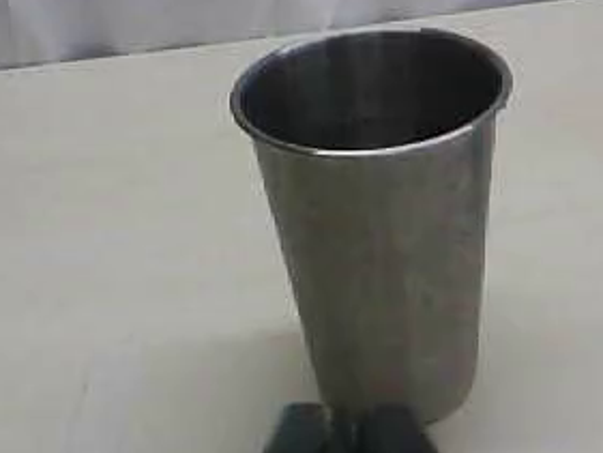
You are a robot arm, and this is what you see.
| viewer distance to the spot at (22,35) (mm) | 671 |
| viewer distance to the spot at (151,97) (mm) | 623 |
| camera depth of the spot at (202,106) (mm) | 606 |
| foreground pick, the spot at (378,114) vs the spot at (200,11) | spot at (378,114) |
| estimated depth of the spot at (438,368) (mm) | 359 |
